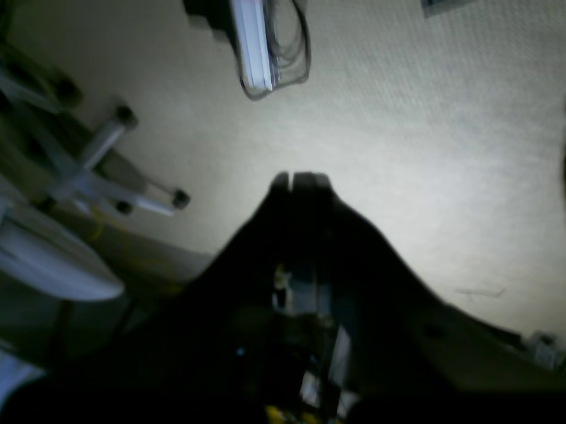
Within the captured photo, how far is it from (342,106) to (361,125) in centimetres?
6.9

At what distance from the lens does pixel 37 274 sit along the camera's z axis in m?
1.146

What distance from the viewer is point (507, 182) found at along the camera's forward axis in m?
0.771

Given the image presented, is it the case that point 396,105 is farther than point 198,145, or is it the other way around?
point 198,145

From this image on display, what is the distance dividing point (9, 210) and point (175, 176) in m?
0.547

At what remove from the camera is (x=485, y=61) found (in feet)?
1.970

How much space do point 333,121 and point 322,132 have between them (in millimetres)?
50

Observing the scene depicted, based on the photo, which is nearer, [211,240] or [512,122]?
[512,122]

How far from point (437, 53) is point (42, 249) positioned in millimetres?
1300

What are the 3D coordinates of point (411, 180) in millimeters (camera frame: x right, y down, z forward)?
(360, -88, 875)

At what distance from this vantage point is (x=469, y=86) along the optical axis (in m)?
0.646

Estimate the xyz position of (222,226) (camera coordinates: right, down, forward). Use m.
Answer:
(-0.260, 0.063, 1.438)

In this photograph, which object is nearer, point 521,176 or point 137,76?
point 521,176

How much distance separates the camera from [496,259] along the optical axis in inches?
38.47

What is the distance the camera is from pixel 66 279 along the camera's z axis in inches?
45.35

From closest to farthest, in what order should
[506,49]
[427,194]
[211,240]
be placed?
[506,49], [427,194], [211,240]

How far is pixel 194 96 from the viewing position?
37.76 inches

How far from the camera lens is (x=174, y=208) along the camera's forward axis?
4.753 ft

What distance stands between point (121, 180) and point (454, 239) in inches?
52.99

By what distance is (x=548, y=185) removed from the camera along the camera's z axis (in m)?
0.741

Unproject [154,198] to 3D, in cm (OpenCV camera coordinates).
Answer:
(-56.1, -5.8, 147.1)

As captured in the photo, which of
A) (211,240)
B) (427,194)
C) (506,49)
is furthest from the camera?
(211,240)

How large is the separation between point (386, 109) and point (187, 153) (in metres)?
0.705
